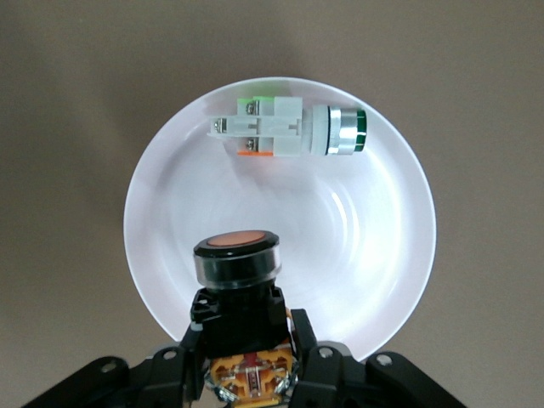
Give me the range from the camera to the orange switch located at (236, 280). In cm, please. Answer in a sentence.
The orange switch located at (236, 280) is at a depth of 12 cm.

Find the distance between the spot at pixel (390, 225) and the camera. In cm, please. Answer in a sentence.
Along the camera's viewing axis, the spot at pixel (390, 225) is 20 cm out.

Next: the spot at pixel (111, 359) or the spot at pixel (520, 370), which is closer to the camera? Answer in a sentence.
Weighing the spot at pixel (111, 359) against the spot at pixel (520, 370) for camera distance, the nearer is the spot at pixel (111, 359).

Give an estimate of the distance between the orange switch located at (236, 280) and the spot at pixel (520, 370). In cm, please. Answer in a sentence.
The orange switch located at (236, 280) and the spot at pixel (520, 370) sit about 22 cm from each other.

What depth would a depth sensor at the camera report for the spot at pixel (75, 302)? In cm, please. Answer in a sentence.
The spot at pixel (75, 302) has a depth from the camera of 23 cm.

